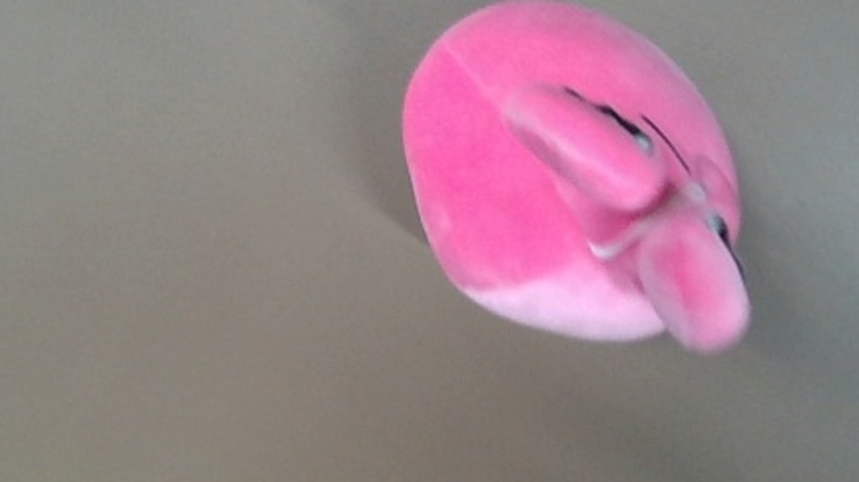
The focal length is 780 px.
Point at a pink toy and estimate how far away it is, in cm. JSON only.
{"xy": [574, 172], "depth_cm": 27.0}
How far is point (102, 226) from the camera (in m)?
0.52
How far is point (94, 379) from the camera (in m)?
0.57
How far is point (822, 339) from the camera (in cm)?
46.0
